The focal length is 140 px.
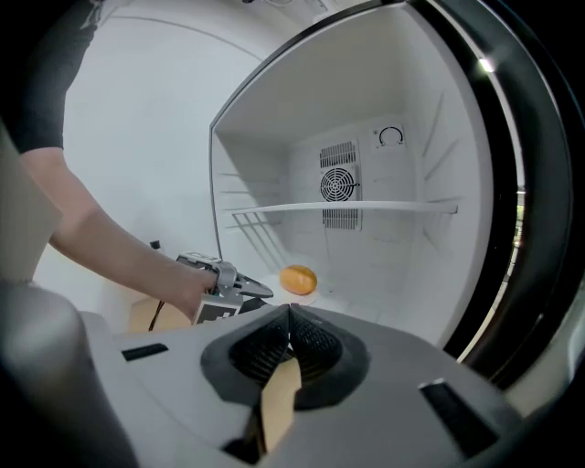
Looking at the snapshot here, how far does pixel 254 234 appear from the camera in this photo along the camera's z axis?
13.40 inches

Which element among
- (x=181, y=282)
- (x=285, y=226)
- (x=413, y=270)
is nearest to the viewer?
(x=181, y=282)

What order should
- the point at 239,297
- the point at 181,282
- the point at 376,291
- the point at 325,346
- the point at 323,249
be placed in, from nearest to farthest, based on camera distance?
the point at 325,346
the point at 181,282
the point at 239,297
the point at 376,291
the point at 323,249

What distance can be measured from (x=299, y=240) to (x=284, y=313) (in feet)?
0.990

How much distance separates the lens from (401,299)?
0.752 ft

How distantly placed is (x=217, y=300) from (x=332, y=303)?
9.01 inches

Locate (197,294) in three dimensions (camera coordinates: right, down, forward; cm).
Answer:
(-12.1, 7.6, 14.8)

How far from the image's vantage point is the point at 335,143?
267mm

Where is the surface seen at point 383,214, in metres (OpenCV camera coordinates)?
(0.177, -0.041, 0.240)

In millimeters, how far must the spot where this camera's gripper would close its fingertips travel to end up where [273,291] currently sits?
238

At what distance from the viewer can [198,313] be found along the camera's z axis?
0.135 meters

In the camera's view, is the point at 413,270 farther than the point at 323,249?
No

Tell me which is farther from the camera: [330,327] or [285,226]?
[285,226]

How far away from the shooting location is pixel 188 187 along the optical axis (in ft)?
1.439

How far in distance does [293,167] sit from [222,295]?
340mm

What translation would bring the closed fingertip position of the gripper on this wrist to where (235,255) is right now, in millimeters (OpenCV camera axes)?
(-128, -5, 202)

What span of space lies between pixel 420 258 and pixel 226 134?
0.465 meters

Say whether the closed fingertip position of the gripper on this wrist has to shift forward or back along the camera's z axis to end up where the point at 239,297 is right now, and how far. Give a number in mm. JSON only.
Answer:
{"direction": "forward", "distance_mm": 74}

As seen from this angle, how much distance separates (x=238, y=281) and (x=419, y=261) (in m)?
0.331

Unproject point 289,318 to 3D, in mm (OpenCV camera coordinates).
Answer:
(-3, 66, 100)

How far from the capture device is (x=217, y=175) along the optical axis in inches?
10.18

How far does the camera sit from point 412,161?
0.584 ft

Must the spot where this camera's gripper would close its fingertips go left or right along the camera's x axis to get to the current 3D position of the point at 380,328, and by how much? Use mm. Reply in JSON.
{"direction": "right", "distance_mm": 60}

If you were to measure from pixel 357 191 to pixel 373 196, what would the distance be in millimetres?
32

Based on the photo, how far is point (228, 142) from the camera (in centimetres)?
25.6

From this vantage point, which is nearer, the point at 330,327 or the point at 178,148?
the point at 330,327

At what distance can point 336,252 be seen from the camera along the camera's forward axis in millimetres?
322
